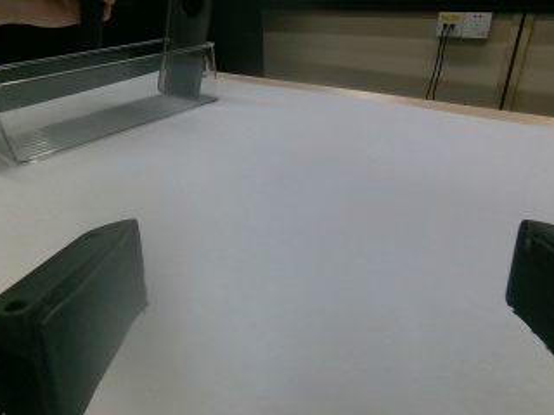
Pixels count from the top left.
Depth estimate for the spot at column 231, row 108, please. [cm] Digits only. 48.0
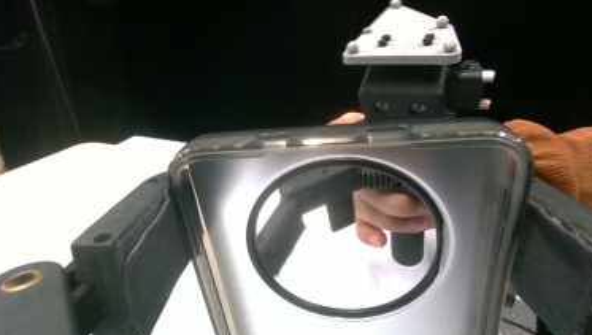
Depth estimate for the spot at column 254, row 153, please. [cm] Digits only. 7.7
